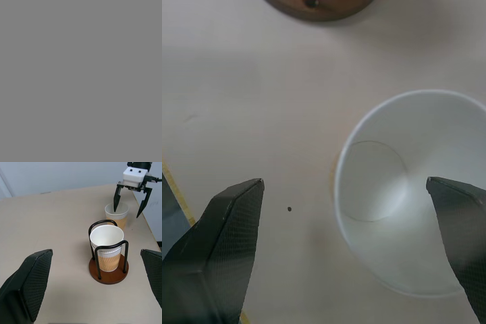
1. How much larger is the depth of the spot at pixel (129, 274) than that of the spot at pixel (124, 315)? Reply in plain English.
0.060 m farther.
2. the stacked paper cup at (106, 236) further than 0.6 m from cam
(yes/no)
No
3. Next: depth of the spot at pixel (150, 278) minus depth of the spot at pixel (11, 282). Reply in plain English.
I'd say 0.030 m.
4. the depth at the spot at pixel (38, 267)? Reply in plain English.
Roughly 0.076 m from the viewpoint.
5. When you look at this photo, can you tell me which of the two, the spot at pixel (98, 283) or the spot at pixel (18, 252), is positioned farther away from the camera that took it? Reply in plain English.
the spot at pixel (18, 252)
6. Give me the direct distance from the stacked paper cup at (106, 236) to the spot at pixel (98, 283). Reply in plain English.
I get 0.115 m.
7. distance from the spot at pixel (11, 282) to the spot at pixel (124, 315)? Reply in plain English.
roughly 0.267 m
